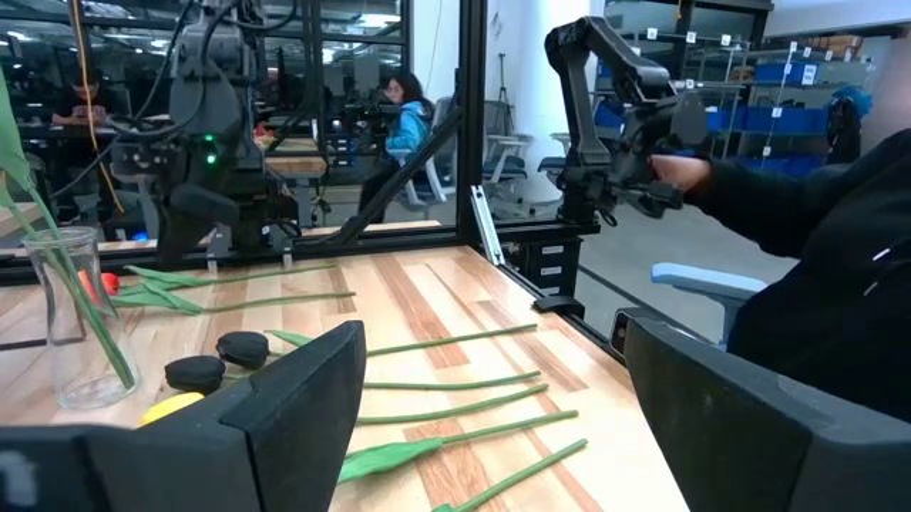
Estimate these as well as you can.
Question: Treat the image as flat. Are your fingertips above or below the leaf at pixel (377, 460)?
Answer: above

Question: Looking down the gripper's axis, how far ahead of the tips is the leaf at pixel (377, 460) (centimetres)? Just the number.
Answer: 17.5

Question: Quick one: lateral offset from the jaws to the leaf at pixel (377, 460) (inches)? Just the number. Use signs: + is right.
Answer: -2.8

